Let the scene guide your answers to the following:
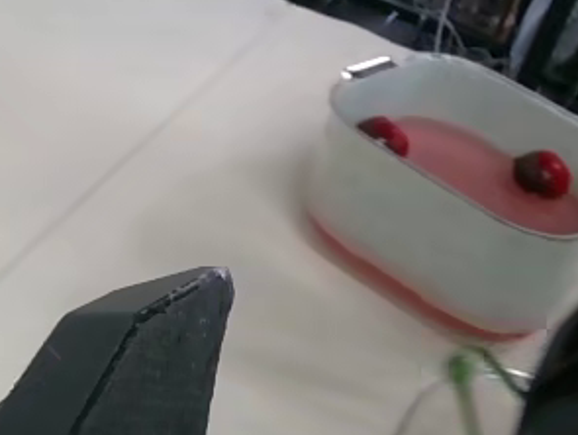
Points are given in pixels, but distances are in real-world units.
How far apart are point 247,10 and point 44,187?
0.299 m

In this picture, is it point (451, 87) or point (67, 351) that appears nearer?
point (67, 351)

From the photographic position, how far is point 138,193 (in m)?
0.403

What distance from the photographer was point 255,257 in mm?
382

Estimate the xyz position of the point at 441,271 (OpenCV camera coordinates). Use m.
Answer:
(0.071, 0.025, 0.354)

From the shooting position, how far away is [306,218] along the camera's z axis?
0.419 m

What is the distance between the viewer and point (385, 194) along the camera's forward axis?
0.357 meters

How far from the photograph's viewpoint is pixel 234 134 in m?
0.472

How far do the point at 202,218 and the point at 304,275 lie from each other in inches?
2.36

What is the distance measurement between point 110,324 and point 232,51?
503 mm

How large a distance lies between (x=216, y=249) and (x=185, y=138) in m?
0.099

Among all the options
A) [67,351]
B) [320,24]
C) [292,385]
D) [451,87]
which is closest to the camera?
[67,351]

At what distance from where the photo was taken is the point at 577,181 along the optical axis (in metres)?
0.437

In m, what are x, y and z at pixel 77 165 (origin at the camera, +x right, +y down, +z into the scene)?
(-0.103, -0.026, 0.410)

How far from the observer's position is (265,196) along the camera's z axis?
0.426 meters

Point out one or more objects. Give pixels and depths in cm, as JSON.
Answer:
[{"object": "pink colander", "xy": [461, 157], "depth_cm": 44.7}, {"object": "white rectangular basin", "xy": [471, 275], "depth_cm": 34.9}]

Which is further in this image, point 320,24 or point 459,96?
point 320,24

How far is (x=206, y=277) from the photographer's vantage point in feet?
0.319
